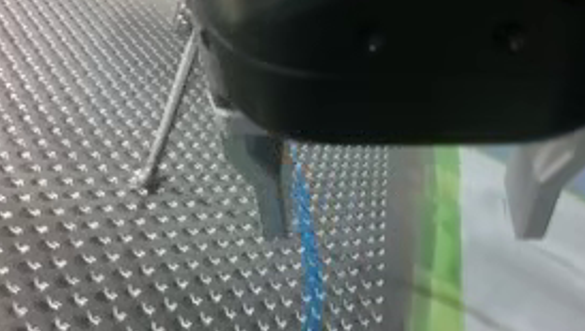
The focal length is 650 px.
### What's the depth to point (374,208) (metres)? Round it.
0.54 metres.

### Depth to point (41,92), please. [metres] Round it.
0.49 metres, roughly.

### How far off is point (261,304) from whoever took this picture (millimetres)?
It's roughly 380 millimetres from the lens.

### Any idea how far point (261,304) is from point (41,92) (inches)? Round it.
About 9 inches, straight-line.

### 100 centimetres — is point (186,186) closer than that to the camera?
Yes

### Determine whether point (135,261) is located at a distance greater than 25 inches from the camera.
No

